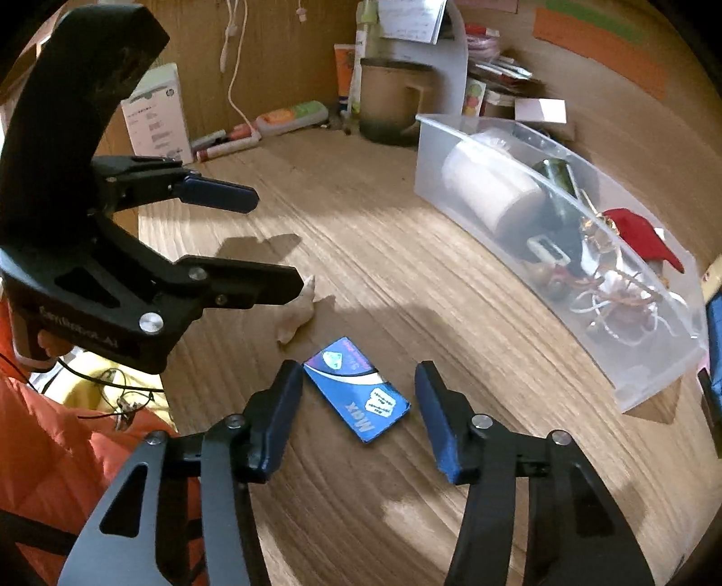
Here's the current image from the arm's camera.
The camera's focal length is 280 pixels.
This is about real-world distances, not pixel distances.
| range the spot at (x=380, y=300) to the spot at (x=183, y=205) | 8.3 in |
| point-to-point distance the spot at (x=475, y=166)–the spot at (x=479, y=158) | 0.3 in |
| closer to camera (the spot at (x=462, y=239) vs the spot at (x=475, y=166)) | The spot at (x=475, y=166) |
| the spot at (x=199, y=340) distance from the spot at (x=382, y=519) | 4.9 in |
| sensor-to-spot at (x=183, y=205) distance | 8.6 in |
| the spot at (x=382, y=519) depth | 3.3 in |
